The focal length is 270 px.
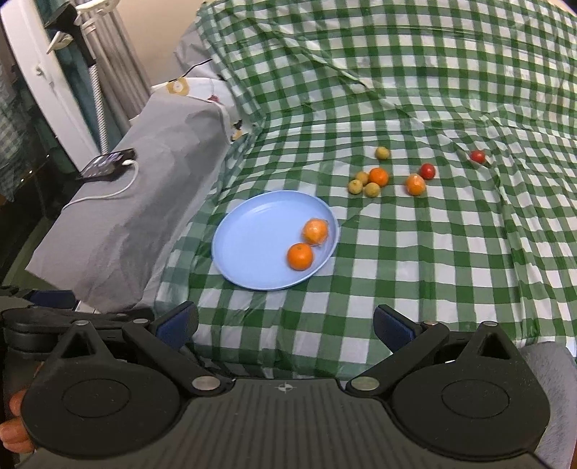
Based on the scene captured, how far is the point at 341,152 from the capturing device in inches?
21.53

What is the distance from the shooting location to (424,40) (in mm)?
468

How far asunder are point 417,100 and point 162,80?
3.168ft

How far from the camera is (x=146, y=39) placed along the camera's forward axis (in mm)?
743

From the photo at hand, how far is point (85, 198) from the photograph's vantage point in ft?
1.20

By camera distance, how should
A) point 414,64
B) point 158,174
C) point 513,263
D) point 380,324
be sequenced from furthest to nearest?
point 414,64, point 158,174, point 513,263, point 380,324

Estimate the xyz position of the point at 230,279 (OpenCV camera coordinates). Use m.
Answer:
(-0.079, 0.054, 0.374)

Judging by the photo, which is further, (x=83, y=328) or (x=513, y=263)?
(x=513, y=263)

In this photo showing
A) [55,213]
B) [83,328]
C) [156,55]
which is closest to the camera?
[83,328]

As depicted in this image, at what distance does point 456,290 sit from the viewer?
1.021ft

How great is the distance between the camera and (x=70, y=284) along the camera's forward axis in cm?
29.2

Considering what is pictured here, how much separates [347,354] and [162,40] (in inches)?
45.69

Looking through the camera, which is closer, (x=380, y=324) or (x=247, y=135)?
(x=380, y=324)

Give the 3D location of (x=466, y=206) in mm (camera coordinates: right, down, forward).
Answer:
(311, -60, 391)

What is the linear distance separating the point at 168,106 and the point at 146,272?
1.282 ft

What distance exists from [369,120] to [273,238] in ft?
1.30

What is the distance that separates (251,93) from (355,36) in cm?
31.9

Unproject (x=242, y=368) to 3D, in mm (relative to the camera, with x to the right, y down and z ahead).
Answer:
(-61, 173, 338)

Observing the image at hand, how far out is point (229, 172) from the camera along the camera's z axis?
56.5cm

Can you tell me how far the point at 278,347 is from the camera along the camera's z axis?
0.33m

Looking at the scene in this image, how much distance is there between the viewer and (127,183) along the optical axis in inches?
15.43

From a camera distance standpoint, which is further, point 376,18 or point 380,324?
point 376,18

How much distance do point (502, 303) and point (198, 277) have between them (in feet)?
1.50
